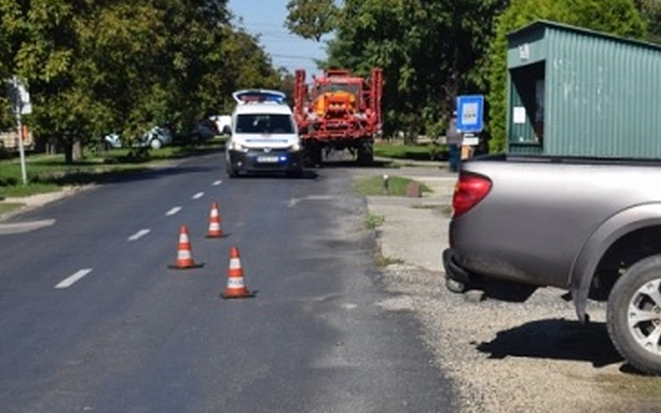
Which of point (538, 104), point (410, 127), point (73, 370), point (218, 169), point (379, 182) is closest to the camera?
point (73, 370)

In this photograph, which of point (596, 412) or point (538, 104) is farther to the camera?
point (538, 104)

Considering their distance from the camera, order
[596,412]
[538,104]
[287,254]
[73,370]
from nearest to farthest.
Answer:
[596,412]
[73,370]
[287,254]
[538,104]

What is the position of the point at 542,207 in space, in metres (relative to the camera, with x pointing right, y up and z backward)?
(1.52, -0.01, -10.31)

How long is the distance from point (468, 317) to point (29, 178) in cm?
3149

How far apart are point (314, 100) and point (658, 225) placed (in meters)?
37.8

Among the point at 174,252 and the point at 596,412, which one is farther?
the point at 174,252

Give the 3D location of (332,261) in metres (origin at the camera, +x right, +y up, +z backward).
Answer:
(0.02, -0.72, -18.88)

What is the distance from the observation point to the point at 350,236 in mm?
22384

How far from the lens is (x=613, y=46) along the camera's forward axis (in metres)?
21.9

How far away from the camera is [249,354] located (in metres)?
11.8

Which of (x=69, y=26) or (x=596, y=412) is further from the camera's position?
(x=69, y=26)

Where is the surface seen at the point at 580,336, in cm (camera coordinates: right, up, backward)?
(218, -113, -1254)

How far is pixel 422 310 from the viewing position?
563 inches

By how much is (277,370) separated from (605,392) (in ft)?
8.34

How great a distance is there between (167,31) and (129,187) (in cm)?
3200

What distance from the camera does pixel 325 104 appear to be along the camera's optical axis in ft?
154

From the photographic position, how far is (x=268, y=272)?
17.7 metres

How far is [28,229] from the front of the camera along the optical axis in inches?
1007

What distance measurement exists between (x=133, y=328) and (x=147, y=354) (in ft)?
4.83

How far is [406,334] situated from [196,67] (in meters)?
63.3

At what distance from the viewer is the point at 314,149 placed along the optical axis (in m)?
48.3

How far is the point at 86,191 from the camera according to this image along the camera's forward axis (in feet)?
124
